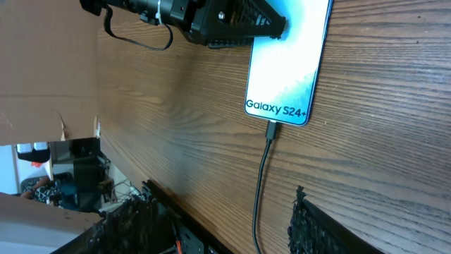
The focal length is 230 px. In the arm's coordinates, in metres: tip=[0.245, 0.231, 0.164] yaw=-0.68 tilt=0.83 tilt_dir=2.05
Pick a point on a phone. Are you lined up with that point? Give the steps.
Phone: at (285, 57)
Where the gripper would land, going straight down: (354, 147)
Offset right in the picture ≈ -0.072 m
Offset up in the picture ≈ 0.089 m
Picture right, in the arm's axes = (cos(yaw), sin(yaw)) = (cos(-0.68), sin(-0.68)) = (0.778, -0.629)
Picture up, in the arm's axes = (-sin(yaw), cos(yaw)) = (0.629, 0.778)
Move = offset right * picture right + offset up * picture up = -0.072 * (0.778, -0.629) + 0.089 * (0.629, 0.778) = (0.000, 0.115) m
Goal = tip + move = (0.245, 0.231) + (0.000, 0.115) = (0.245, 0.346) m
Distance to move = sqrt(0.000^2 + 0.115^2) = 0.115 m
Lined up (within 0.02 m)? 0.115 >= 0.02, so no
